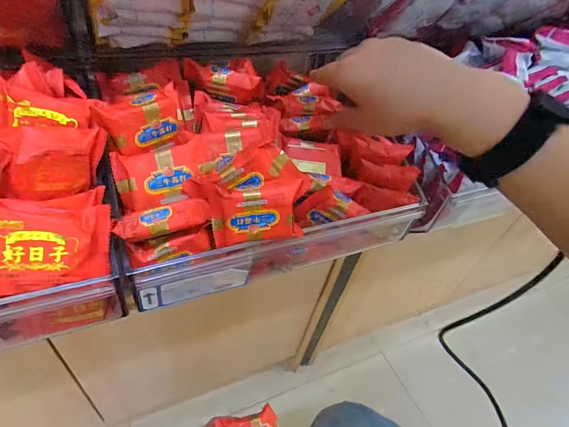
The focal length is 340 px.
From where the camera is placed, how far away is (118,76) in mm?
327

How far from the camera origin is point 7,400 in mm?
442

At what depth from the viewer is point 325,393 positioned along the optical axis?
0.807 m

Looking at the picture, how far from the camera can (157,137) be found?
0.293 meters

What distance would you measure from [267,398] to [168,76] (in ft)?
2.306

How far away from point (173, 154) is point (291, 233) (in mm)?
118

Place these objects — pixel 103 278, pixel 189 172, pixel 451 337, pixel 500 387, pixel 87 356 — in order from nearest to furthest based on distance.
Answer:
pixel 103 278
pixel 189 172
pixel 87 356
pixel 500 387
pixel 451 337

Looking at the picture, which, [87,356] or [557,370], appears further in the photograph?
[557,370]

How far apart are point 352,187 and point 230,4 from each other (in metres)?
0.198

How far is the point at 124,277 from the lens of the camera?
0.252 meters

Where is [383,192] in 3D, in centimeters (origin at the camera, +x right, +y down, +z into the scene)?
(9.7, -2.1, 34.7)

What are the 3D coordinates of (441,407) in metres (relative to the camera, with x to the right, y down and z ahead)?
(0.340, 0.424, 0.780)

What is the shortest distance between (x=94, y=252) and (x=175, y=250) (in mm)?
58

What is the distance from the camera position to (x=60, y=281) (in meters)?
0.228

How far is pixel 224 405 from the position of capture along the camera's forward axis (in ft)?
2.426

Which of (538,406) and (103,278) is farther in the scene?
(538,406)

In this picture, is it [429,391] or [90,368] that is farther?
[429,391]

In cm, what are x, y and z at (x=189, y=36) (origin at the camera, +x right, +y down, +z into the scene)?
(-9.2, -17.1, 32.4)

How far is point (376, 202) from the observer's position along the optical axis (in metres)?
0.347

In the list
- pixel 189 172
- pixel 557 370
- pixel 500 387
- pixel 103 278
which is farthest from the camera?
pixel 500 387

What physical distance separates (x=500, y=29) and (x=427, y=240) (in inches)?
20.06

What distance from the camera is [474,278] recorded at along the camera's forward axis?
0.796 meters

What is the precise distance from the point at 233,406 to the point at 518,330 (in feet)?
1.912
